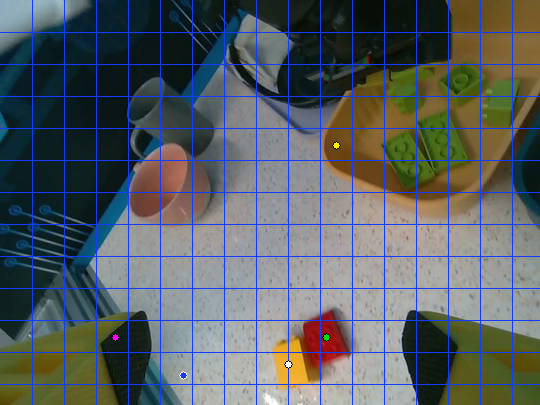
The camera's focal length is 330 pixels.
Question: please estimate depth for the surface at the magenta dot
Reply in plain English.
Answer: Somewhere near 7.5 centimeters.

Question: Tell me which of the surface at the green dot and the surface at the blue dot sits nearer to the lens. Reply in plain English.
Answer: The closer one is the surface at the green dot.

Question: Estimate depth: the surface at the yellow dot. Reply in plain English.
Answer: About 36.2 centimeters from the camera.

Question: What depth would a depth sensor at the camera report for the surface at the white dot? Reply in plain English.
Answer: Close to 31.1 centimeters.

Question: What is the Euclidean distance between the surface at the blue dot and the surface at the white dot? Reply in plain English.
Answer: Straight line: 16.8 centimeters.

